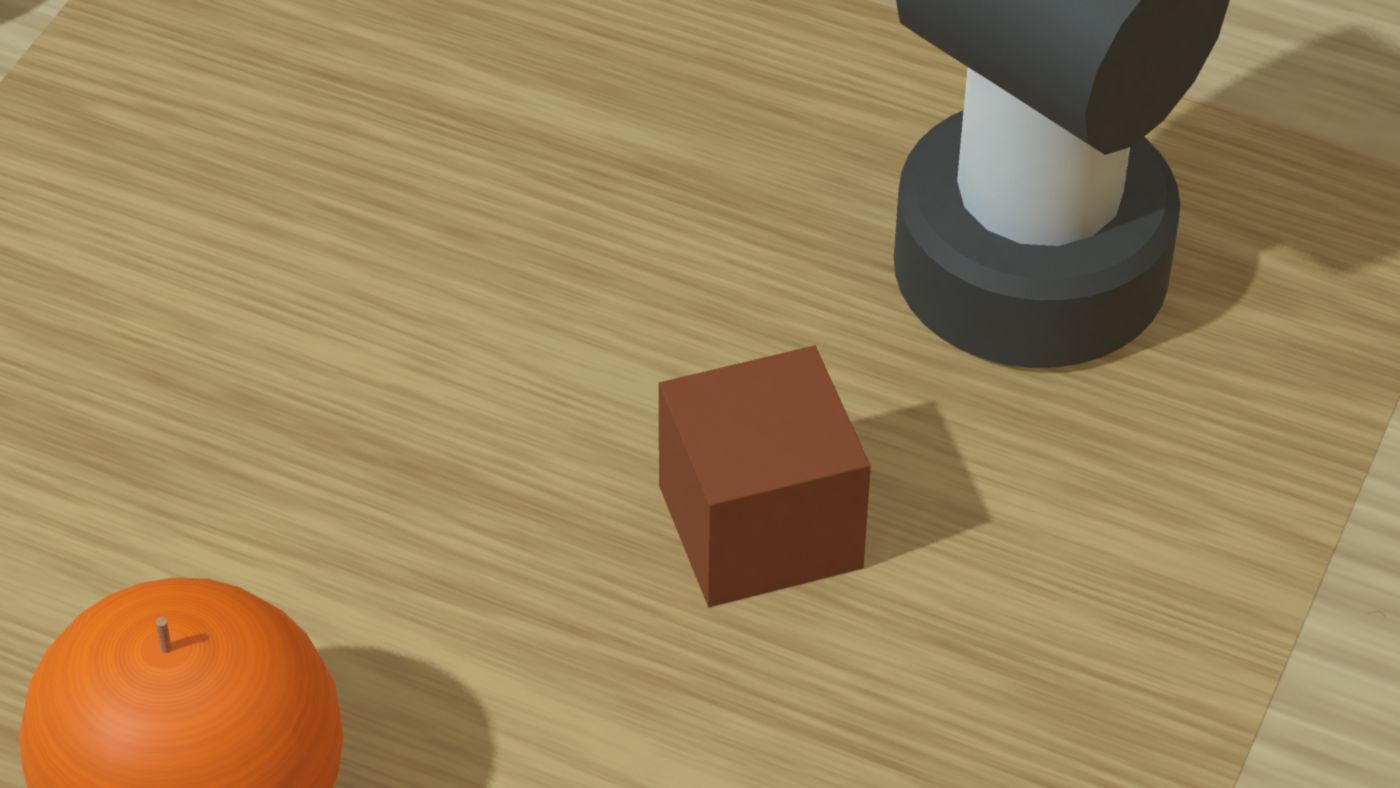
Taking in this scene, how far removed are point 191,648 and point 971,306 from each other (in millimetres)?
244

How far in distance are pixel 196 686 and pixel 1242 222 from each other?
0.346m

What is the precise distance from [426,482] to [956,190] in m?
0.162

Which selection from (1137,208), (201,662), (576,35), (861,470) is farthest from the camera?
(576,35)

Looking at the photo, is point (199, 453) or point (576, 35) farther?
point (576, 35)

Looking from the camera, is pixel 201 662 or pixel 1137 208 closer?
pixel 201 662

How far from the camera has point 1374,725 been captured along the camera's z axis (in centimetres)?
86.8

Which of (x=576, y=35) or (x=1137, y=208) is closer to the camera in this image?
(x=1137, y=208)

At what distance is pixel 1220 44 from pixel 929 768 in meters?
0.275

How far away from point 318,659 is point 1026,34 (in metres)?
0.231

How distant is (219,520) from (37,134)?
6.09 inches

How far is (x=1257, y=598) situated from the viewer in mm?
893

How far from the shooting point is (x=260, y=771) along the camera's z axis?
791mm

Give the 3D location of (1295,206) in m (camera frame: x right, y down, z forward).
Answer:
(0.167, -0.053, 0.984)

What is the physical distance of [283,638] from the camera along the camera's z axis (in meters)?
0.809

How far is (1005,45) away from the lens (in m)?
0.868

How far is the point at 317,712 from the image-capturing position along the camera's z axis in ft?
2.644

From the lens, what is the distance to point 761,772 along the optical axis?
85.7cm

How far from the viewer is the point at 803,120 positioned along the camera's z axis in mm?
1004

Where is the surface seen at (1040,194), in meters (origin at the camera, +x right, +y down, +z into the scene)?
(0.089, -0.052, 0.911)

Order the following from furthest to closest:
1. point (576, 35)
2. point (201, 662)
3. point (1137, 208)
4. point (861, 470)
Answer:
point (576, 35), point (1137, 208), point (861, 470), point (201, 662)

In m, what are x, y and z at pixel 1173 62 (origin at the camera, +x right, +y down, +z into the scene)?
(0.119, -0.084, 0.882)

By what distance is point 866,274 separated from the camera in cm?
96.5
